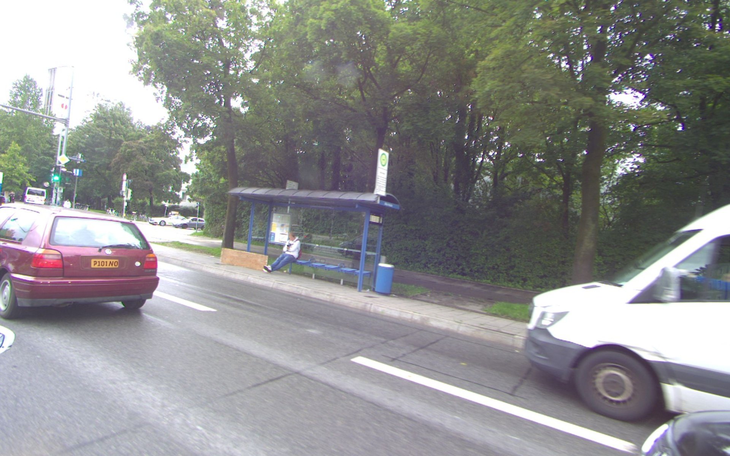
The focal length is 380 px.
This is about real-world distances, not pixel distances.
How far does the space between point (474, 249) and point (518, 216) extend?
2.58 m

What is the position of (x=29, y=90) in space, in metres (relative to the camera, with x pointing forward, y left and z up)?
(63.97, 57.56, 24.21)

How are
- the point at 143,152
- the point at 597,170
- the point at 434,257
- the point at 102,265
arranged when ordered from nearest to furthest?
the point at 102,265 → the point at 597,170 → the point at 434,257 → the point at 143,152

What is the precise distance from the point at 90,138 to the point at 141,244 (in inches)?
2398

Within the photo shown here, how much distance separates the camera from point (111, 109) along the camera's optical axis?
55.4m

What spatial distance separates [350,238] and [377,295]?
32.3 ft

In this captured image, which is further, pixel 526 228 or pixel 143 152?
pixel 143 152

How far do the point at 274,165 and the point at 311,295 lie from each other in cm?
1483

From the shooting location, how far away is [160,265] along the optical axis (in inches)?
213

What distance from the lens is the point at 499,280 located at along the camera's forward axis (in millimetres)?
15831

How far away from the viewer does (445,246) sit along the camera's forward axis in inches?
666

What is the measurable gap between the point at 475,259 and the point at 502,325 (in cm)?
886

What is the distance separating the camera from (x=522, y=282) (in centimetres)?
1518

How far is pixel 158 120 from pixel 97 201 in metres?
76.4

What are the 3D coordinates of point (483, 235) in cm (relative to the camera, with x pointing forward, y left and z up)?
(1635, -511, 13)

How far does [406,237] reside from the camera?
17.9 metres

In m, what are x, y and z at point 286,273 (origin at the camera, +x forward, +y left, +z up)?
(12.50, 2.66, -1.15)

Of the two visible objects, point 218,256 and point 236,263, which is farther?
point 218,256

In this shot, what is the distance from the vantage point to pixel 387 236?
18.4m

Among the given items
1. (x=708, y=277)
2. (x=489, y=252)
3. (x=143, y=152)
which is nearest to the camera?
(x=708, y=277)

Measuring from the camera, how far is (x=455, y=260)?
1687 centimetres

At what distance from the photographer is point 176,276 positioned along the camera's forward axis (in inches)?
383

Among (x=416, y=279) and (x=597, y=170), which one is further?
(x=416, y=279)
